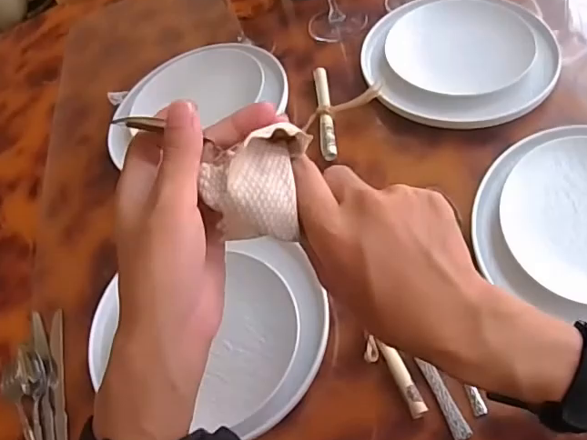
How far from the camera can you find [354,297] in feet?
0.969

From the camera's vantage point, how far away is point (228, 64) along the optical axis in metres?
0.662

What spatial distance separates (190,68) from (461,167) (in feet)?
1.152

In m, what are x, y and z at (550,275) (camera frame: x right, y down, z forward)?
(0.211, 0.045, 0.425)

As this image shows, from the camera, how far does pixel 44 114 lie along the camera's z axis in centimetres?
79.1

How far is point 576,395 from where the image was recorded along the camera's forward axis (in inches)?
10.61

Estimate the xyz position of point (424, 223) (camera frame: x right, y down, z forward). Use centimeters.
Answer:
(7.0, 0.2, 29.5)

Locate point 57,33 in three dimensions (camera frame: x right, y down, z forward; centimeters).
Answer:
(-42.8, -34.4, 92.1)

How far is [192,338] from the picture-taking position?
283 millimetres

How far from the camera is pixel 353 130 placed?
0.604m

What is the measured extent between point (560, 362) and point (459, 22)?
44.8cm

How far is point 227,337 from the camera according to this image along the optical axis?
0.475 meters

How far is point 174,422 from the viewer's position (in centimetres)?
29.6

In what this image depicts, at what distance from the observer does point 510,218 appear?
461 mm
